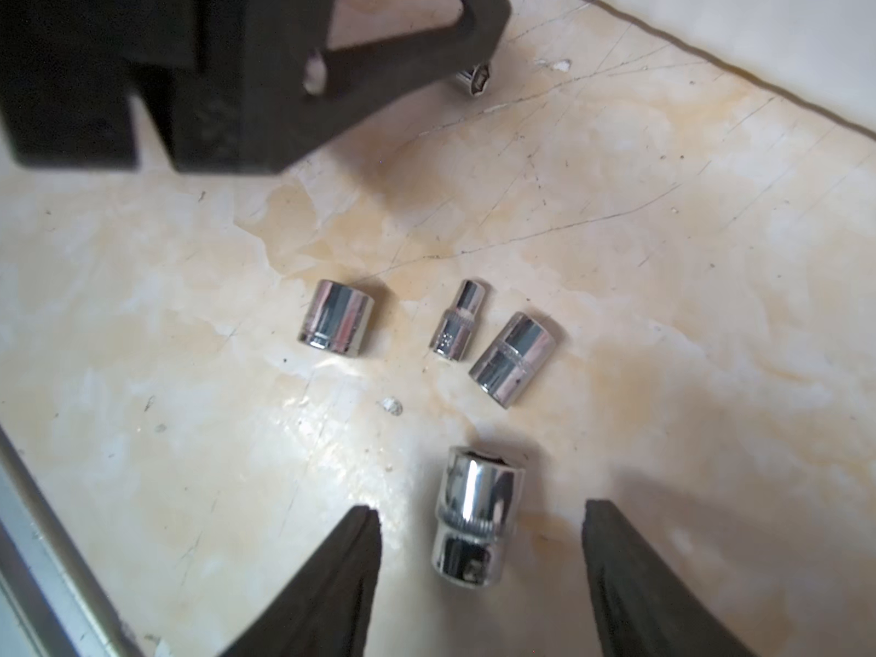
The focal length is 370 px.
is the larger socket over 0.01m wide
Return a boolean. true
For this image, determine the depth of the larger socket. Roughly 0.100m from the viewpoint.
